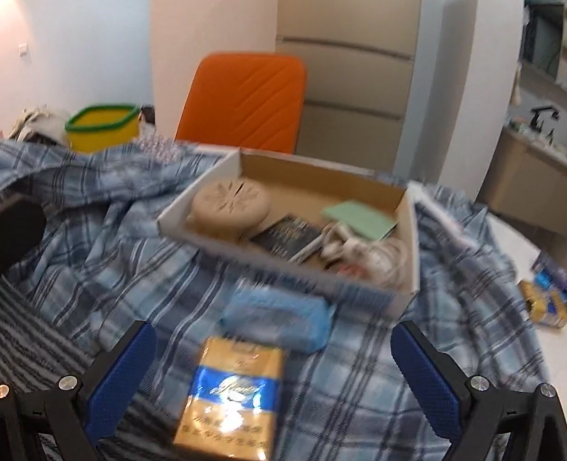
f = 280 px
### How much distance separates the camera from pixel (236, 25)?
Looking through the camera, pixel (236, 25) is about 1262 mm away.

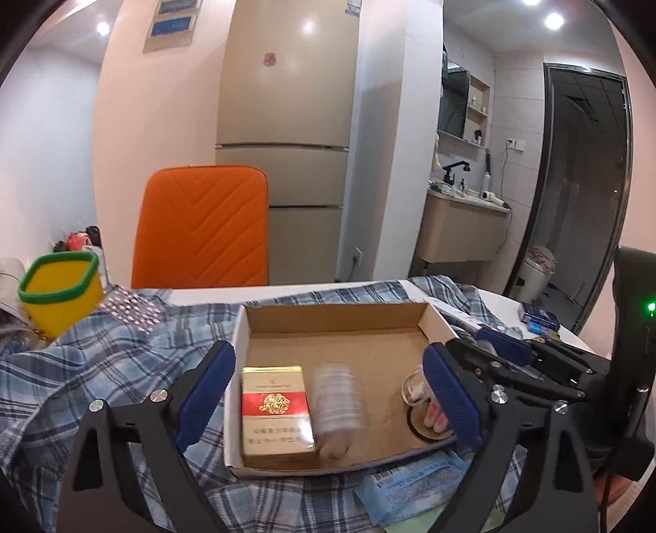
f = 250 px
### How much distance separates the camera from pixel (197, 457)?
Looking through the camera, pixel (197, 457) is about 147 mm away.

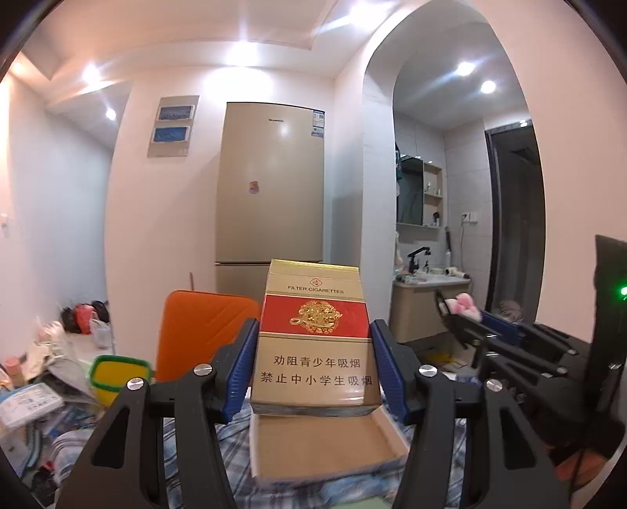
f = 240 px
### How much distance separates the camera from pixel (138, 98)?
Looking through the camera, pixel (138, 98) is about 1175 mm away.

